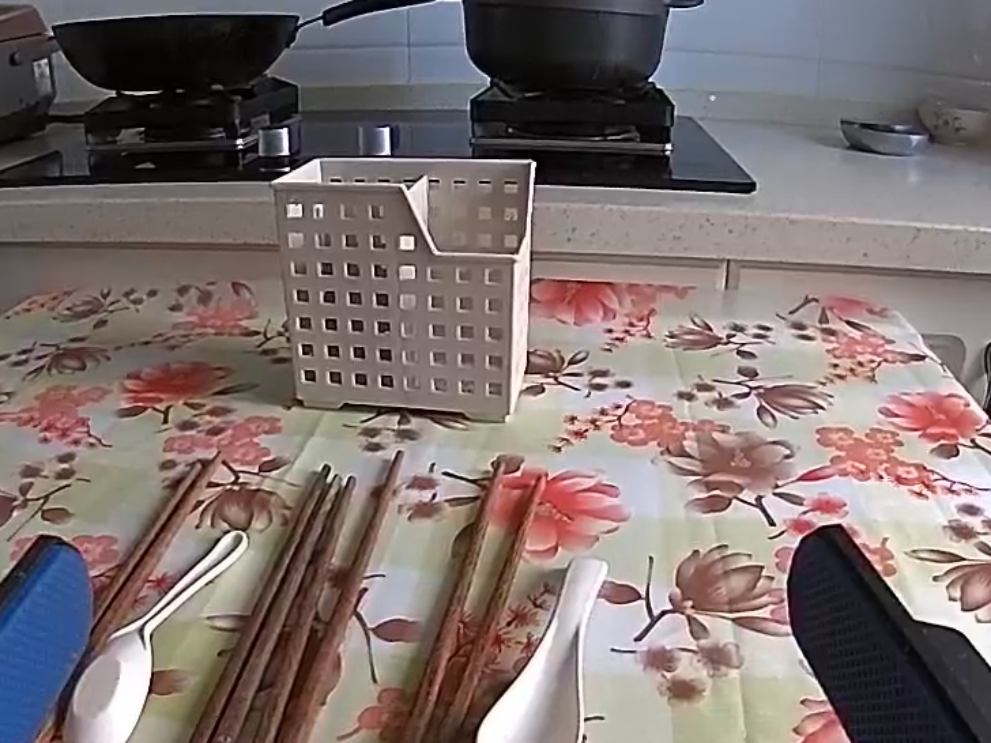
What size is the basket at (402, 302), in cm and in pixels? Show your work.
Actual span ≈ 16.4 cm
Edges: (398, 408), (405, 159)
Apparent span = √((405 − 398)² + (408 − 159)²) = 249 px
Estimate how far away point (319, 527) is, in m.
0.407
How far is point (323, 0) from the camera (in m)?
1.208
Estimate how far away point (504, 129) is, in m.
0.864
